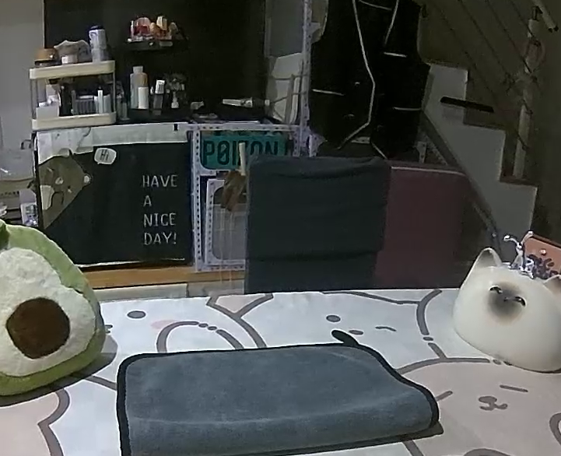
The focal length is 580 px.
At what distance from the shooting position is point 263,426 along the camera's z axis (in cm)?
48.9

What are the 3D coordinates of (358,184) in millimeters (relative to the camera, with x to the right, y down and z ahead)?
(201, -117, 1512)

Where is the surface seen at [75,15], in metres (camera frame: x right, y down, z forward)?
(-0.851, -0.984, 2.345)

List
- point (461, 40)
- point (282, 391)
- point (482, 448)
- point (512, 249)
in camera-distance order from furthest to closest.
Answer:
point (461, 40), point (512, 249), point (282, 391), point (482, 448)

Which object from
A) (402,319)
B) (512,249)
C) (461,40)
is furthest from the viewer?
(461,40)

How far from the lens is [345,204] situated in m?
1.511

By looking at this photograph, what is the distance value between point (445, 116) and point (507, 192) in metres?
0.497

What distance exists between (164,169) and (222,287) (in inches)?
21.12

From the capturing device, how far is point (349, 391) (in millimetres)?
576

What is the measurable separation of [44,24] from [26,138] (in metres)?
0.532

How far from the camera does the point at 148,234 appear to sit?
7.693 feet

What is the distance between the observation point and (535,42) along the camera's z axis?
2.434 meters

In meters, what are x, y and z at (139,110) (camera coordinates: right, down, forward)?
(-0.541, -0.486, 2.253)

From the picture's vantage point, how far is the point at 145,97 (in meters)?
2.230

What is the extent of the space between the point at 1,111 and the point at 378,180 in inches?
69.77

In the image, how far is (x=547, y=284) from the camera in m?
0.678

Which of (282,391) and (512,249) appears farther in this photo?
(512,249)

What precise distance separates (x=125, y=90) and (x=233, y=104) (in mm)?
485

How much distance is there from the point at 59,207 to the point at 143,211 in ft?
1.121

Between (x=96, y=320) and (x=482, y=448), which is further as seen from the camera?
(x=96, y=320)

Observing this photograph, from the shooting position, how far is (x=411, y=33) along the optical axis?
88.08 inches

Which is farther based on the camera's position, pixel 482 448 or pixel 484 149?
pixel 484 149

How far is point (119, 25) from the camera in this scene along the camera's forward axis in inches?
88.26
